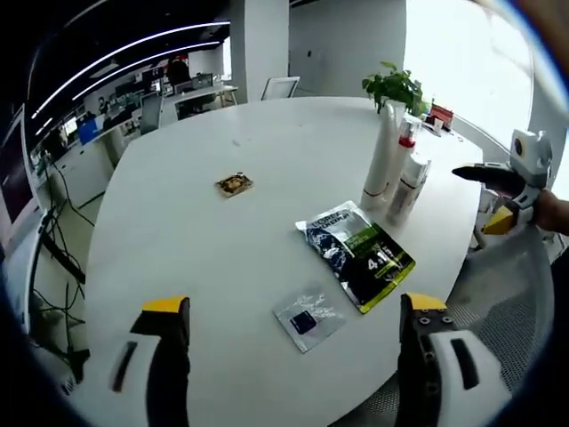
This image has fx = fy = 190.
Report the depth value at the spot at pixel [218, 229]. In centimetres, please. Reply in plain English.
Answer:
Around 27.7 cm.
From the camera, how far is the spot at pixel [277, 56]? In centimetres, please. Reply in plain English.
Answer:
212.2 cm from the camera.
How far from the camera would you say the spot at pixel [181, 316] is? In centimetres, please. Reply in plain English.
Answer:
Estimated at 7.4 cm.
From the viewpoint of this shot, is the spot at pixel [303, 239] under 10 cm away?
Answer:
No.
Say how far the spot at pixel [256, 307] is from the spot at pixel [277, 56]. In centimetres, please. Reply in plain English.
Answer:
~315.0 cm
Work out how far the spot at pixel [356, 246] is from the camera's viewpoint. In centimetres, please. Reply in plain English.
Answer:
Maybe 24.8 cm.
